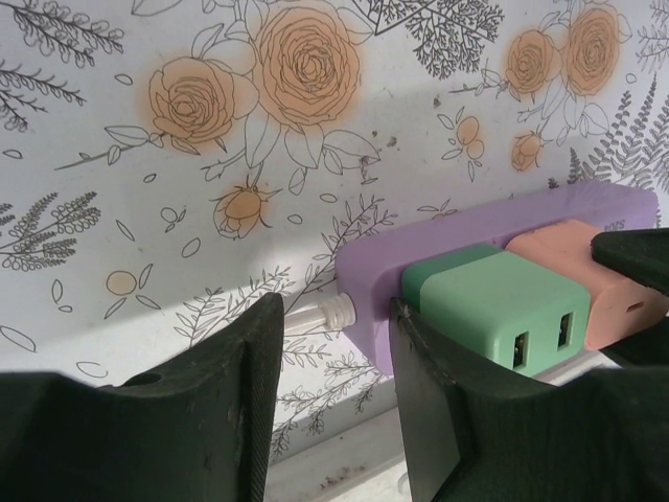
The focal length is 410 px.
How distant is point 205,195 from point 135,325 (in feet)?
0.175

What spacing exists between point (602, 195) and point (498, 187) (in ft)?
0.161

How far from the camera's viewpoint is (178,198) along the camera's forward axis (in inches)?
5.46

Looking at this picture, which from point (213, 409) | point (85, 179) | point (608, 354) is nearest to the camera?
point (213, 409)

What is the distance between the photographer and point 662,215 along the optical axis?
0.871ft

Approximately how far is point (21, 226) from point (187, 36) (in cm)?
7.7

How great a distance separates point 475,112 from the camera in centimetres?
17.9

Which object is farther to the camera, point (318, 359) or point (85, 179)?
point (318, 359)

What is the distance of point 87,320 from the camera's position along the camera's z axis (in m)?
0.139

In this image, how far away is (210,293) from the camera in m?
0.154

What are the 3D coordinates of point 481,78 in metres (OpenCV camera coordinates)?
(0.065, -0.074, 0.175)

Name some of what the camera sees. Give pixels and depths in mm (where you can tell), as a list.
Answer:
- flower-printed table cover (157, 230): 139 mm
- short white cable stub (325, 312)

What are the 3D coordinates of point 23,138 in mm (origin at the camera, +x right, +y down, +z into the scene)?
(-88, -32, 116)

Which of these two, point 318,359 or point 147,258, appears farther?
point 318,359

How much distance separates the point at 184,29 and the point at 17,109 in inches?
2.07

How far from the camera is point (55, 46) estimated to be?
11.3cm

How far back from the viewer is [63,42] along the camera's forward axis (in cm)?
11.3

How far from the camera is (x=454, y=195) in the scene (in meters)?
0.188
